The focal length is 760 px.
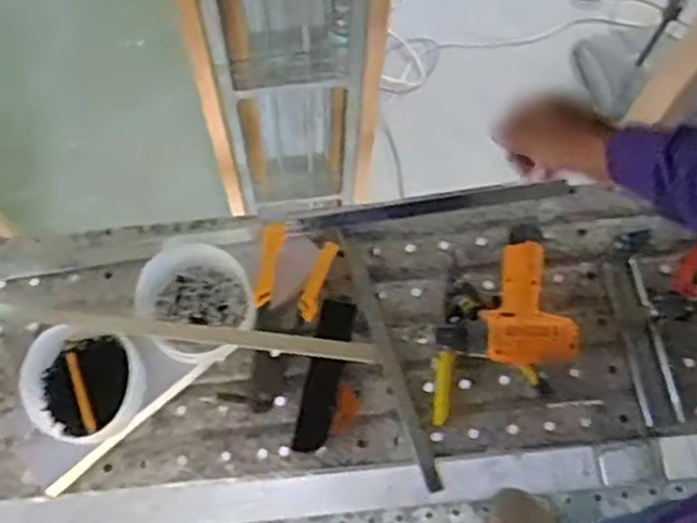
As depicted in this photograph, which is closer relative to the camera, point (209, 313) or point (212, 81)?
point (209, 313)

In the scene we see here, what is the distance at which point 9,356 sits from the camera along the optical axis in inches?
41.61

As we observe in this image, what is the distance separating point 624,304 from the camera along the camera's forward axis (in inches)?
43.28

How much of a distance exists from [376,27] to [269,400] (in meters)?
0.979

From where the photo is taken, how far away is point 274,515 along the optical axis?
1413mm

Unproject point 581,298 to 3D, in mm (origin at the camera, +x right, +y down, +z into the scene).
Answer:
(329, 52, 1102)

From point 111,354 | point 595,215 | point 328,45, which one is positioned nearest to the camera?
point 111,354

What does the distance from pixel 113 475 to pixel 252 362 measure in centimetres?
24.1

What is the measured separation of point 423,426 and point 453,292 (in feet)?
0.637

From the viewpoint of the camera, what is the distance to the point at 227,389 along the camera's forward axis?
41.54 inches

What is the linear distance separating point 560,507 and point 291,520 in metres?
0.489

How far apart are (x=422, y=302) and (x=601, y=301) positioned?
0.254 meters

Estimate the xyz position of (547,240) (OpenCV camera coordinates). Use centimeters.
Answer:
(29.1, -3.1, 113.6)

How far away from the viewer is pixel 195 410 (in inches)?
41.01

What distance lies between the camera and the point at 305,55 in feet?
5.667

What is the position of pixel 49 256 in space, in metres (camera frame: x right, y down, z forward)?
(-0.437, -0.007, 1.093)

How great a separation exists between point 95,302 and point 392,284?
432 millimetres

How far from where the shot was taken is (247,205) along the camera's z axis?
7.132 ft

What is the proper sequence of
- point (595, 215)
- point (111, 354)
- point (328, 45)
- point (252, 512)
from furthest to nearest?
point (328, 45), point (252, 512), point (595, 215), point (111, 354)

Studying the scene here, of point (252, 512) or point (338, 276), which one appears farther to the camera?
point (252, 512)

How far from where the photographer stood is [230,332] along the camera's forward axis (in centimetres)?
93.5

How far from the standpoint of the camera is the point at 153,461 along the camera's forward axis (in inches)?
40.06
